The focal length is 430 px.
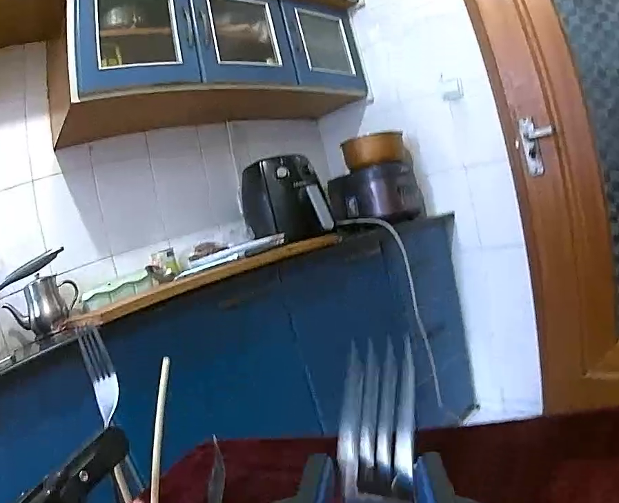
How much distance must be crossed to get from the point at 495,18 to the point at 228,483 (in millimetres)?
1396

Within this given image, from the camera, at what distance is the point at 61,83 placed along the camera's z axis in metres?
0.95

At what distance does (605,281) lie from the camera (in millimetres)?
1043

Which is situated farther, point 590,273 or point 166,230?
point 166,230

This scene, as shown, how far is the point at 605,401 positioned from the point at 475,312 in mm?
584

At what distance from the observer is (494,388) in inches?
57.31

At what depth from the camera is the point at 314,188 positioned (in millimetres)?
1250

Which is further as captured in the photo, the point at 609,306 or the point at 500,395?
the point at 500,395

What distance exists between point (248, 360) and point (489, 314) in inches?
37.67

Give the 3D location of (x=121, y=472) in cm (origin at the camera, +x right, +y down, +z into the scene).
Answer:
(-12.0, 12.5, 21.4)

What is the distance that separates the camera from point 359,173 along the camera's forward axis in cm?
142.3

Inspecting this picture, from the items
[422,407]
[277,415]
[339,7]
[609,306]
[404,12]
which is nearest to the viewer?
[277,415]

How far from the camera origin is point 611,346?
3.438ft

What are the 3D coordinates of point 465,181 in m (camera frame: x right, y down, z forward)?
(0.532, -0.264, 1.410)

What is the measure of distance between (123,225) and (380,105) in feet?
3.37

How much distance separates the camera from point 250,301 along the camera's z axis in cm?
90.3

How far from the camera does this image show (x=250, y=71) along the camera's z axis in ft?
4.05
